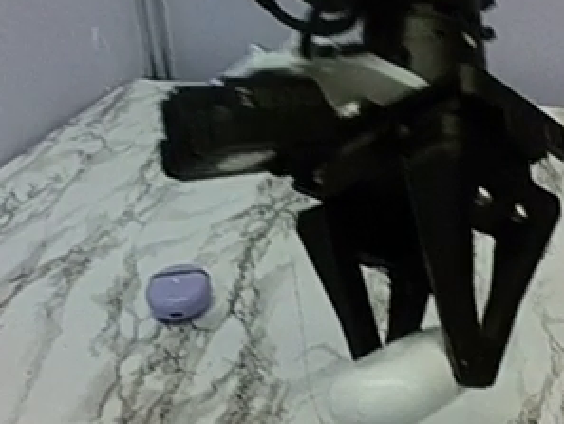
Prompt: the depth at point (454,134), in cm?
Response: Approx. 20.2 centimetres.

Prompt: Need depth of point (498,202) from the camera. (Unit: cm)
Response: Approx. 21.5 centimetres.

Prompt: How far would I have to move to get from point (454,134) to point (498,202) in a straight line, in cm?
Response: Approx. 3.2 centimetres.

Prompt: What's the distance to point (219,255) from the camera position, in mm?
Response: Approx. 520 millimetres.

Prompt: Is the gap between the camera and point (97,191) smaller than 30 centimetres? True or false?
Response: False.

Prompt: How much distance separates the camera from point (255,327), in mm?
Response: Approx. 443 millimetres.

